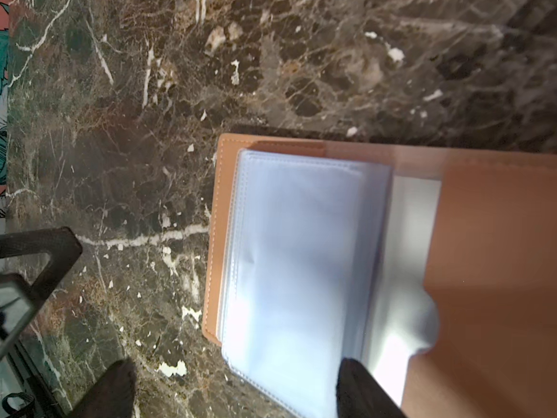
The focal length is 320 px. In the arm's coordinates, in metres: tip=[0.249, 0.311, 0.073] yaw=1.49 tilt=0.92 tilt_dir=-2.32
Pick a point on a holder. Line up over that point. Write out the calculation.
Holder: at (299, 253)
Going straight down, the gripper lands at: (314, 333)
Offset right in the picture ≈ -0.006 m
Offset up in the picture ≈ 0.030 m
Picture right, in the arm's axes = (cos(yaw), sin(yaw)) = (cos(1.49), sin(1.49)) = (0.081, 0.997)
Picture up, in the arm's axes = (-sin(yaw), cos(yaw)) = (-0.997, 0.081)
Move = offset right * picture right + offset up * picture up = -0.006 * (0.081, 0.997) + 0.030 * (-0.997, 0.081) = (-0.030, -0.004) m
New position = tip + move = (0.249, 0.311) + (-0.030, -0.004) = (0.219, 0.307) m
Distance to move = sqrt((-0.030)^2 + (-0.004)^2) = 0.030 m
Lined up already (within 0.02 m)? 0.030 >= 0.02, so no
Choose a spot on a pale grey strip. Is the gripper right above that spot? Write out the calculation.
Pale grey strip: at (413, 214)
Going straight down, the gripper lands at: (314, 333)
Offset right in the picture ≈ 0.035 m
Offset up in the picture ≈ 0.045 m
Picture right, in the arm's axes = (cos(yaw), sin(yaw)) = (cos(1.49), sin(1.49)) = (0.081, 0.997)
Picture up, in the arm's axes = (-sin(yaw), cos(yaw)) = (-0.997, 0.081)
Move = offset right * picture right + offset up * picture up = 0.035 * (0.081, 0.997) + 0.045 * (-0.997, 0.081) = (-0.042, 0.039) m
New position = tip + move = (0.249, 0.311) + (-0.042, 0.039) = (0.207, 0.350) m
Distance to move = sqrt((-0.042)^2 + 0.039^2) = 0.057 m
Lined up (within 0.02 m)? 0.057 >= 0.02, so no
